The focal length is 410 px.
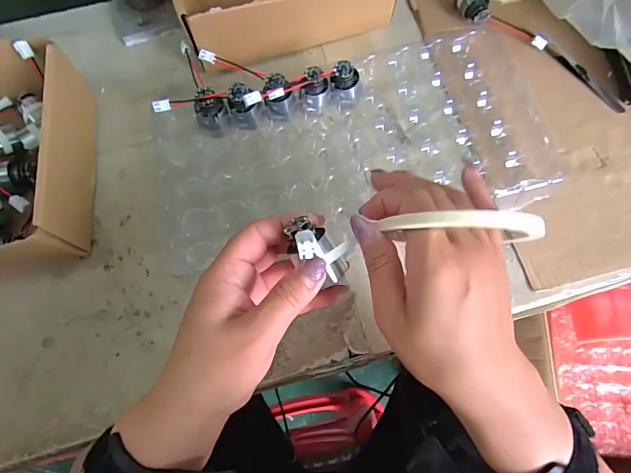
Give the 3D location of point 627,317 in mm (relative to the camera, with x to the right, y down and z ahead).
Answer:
(595, 155, 764)

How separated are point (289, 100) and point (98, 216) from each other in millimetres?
205

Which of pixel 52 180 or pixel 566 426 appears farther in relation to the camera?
pixel 52 180

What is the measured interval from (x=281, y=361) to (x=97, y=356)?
0.149 meters

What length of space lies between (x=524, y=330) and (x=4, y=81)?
2.792 feet

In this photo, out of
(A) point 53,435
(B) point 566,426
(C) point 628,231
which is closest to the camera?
(B) point 566,426

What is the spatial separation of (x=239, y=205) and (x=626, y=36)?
0.349 m

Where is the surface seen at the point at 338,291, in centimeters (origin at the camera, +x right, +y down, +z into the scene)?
(1.6, 3.8, 27.8)

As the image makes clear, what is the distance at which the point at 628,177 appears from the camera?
0.371 m

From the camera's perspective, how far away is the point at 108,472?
0.222m

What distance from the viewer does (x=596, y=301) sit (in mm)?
779

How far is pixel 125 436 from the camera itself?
227mm

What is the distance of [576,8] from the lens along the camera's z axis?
13.74 inches

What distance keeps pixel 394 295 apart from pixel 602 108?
33.2cm

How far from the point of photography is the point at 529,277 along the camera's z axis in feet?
1.129

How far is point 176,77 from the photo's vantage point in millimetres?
430

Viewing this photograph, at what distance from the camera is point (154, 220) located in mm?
371

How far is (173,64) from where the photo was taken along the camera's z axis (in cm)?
43.5

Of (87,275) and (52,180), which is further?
(87,275)

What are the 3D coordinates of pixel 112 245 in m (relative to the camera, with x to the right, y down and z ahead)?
(-0.179, 0.008, 0.369)

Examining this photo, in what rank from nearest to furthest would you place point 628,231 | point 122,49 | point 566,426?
point 566,426 → point 628,231 → point 122,49

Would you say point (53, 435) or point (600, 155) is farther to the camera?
point (600, 155)

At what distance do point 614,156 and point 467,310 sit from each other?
28.8 centimetres
